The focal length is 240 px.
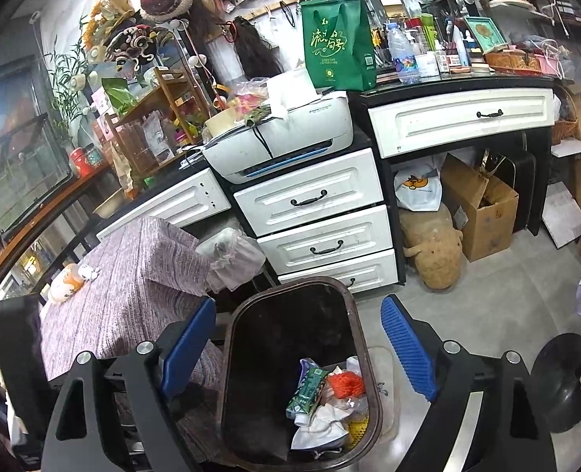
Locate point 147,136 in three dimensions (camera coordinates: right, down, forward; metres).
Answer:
(-0.634, -0.434, 0.862)

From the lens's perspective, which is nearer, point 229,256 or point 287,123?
point 287,123

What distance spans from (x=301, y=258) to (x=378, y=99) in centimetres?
56.4

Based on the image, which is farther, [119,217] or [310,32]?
[119,217]

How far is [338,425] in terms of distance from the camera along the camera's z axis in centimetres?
33.6

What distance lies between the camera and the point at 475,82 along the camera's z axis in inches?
16.68

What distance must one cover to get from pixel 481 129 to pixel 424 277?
56.4 centimetres

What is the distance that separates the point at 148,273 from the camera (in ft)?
0.994

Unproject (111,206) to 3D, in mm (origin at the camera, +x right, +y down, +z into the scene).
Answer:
(-777, -126, 832)

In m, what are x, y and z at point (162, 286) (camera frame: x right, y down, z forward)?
(-0.188, 0.074, 0.314)

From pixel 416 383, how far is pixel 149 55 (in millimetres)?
1269

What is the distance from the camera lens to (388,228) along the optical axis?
727 mm

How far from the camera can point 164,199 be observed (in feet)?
2.443

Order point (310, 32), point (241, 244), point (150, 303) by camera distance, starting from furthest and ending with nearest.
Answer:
point (241, 244), point (310, 32), point (150, 303)

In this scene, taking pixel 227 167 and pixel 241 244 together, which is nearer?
pixel 227 167

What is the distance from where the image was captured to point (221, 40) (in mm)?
736

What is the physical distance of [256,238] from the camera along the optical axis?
82.1cm

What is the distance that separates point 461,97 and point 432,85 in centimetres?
10.0

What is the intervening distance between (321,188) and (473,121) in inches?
20.54

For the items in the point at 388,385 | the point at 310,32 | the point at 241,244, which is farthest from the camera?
the point at 241,244

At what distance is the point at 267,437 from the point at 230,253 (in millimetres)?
598

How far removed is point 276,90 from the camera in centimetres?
50.5

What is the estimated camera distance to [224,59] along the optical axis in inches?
31.24
